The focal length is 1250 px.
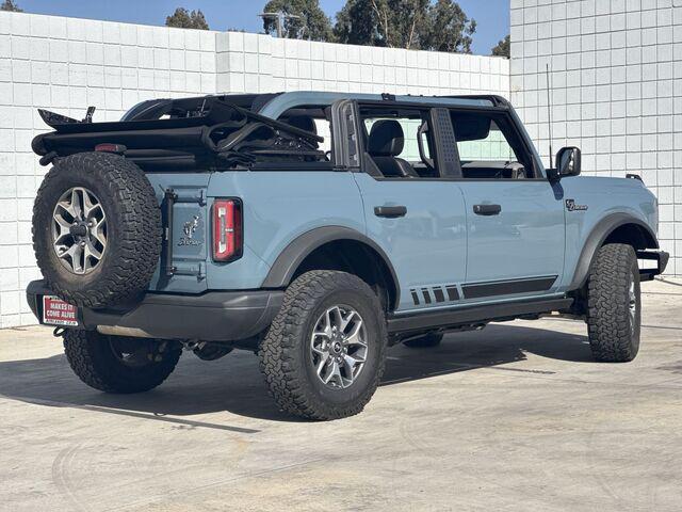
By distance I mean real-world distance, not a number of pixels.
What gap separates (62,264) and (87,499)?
6.38ft

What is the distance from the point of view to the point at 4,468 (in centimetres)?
618

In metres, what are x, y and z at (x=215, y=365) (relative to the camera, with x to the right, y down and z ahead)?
(-0.99, 0.86, 9.83)

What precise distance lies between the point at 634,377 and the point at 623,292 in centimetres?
79

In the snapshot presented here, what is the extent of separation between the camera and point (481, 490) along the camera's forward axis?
17.9ft

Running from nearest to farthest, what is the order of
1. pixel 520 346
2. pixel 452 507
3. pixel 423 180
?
pixel 452 507
pixel 423 180
pixel 520 346

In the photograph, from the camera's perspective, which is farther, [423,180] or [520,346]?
[520,346]

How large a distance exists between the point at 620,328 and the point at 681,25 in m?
8.16

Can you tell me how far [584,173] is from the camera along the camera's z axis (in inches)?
674

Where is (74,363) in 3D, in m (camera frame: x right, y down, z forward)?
(-1.78, 0.71, 8.30)

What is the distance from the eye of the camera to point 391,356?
10117 millimetres

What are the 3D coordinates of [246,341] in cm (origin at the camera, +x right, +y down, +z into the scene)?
(-55, 50, 725)

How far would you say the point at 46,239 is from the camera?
7133mm

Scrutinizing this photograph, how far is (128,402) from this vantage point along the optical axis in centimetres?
815

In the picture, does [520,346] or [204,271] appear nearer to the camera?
[204,271]

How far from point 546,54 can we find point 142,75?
6.60 metres

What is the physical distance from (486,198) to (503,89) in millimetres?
9984

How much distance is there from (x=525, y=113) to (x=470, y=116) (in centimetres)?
948

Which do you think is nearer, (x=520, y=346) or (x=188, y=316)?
(x=188, y=316)

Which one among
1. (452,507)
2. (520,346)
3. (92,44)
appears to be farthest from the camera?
(92,44)

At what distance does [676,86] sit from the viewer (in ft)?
53.1

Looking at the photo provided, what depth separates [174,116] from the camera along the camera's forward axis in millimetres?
8852

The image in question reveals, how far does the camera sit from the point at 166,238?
276 inches
